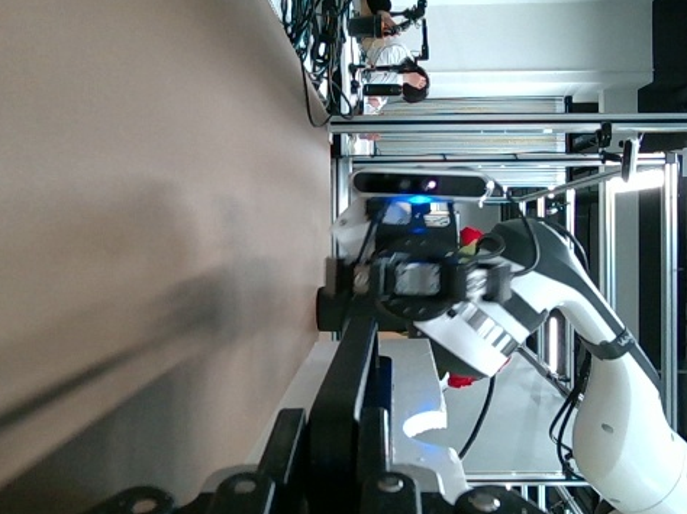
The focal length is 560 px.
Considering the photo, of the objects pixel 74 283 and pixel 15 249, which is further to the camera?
pixel 74 283

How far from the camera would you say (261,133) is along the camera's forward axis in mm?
701

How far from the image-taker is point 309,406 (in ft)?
0.737

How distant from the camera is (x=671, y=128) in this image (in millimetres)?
1297

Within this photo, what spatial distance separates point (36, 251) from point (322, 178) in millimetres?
1050

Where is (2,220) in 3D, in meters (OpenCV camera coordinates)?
(-0.144, -0.016, 0.242)

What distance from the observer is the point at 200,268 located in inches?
19.27

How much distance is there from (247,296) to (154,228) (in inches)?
10.02

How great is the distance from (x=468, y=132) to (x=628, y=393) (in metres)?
0.914

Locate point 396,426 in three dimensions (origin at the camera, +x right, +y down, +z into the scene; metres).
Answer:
(0.021, 0.067, 0.226)

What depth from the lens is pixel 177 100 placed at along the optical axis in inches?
16.92

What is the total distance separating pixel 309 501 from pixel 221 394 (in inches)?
17.19

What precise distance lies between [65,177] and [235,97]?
322 millimetres

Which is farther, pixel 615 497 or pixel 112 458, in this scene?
pixel 615 497

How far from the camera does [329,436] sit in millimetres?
141

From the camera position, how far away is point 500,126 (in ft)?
4.432

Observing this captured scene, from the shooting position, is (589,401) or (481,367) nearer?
(481,367)

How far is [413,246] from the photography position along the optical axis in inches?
14.43

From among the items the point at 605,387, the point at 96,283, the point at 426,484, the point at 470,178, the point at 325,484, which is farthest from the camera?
the point at 605,387

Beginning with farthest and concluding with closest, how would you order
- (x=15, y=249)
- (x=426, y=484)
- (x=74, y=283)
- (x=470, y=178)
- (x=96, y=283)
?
(x=470, y=178)
(x=96, y=283)
(x=74, y=283)
(x=15, y=249)
(x=426, y=484)

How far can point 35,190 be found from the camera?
26.3 cm

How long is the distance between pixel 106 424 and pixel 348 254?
7.33 inches

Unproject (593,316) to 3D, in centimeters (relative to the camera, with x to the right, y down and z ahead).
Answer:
(24.7, 5.9, 54.7)
